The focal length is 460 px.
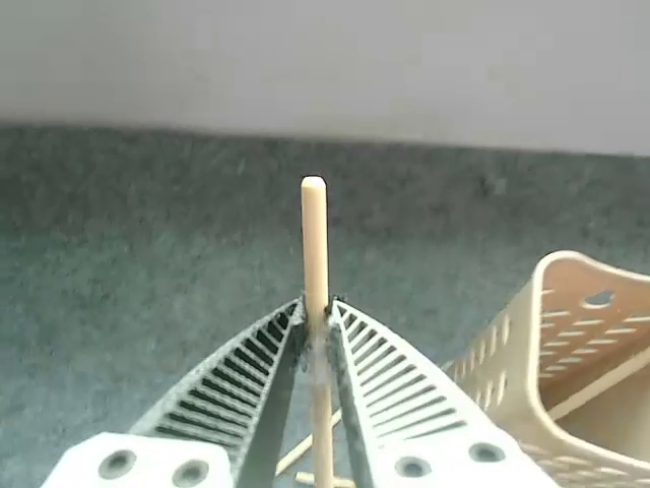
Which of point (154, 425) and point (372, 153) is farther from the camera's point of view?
point (372, 153)

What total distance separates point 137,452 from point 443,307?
30.1cm

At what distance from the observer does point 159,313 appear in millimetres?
336

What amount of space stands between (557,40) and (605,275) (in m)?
0.226

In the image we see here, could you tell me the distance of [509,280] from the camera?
0.364m

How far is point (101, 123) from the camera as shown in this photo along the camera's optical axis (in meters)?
0.423

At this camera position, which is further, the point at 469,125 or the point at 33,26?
the point at 469,125

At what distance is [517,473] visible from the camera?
0.071 meters

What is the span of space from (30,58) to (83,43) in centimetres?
5.3

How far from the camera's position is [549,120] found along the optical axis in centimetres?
40.3

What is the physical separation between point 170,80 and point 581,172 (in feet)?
1.223

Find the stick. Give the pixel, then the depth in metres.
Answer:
[313, 245], 0.132 metres

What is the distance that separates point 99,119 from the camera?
0.420 metres

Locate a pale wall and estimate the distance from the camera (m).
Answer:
[306,61], 0.362 m

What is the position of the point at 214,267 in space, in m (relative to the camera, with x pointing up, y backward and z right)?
(-0.019, -0.356, -0.085)

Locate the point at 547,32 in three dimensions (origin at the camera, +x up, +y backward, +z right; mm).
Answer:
(153, -333, 162)

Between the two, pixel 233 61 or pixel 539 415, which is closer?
pixel 539 415

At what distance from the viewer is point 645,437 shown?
8.42 inches

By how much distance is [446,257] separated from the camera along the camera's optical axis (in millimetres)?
371
